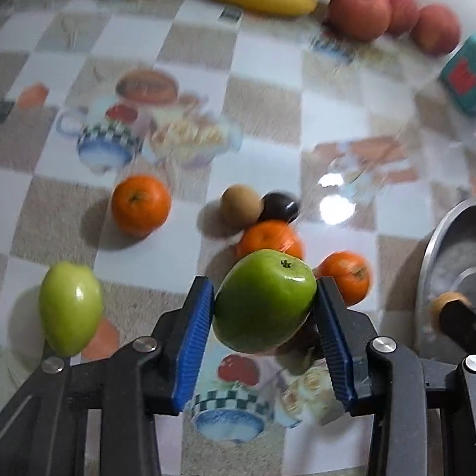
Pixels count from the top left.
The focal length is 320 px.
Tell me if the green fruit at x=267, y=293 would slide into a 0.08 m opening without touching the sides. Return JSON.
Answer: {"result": true}
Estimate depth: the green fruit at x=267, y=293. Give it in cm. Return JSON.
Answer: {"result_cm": 10.1}
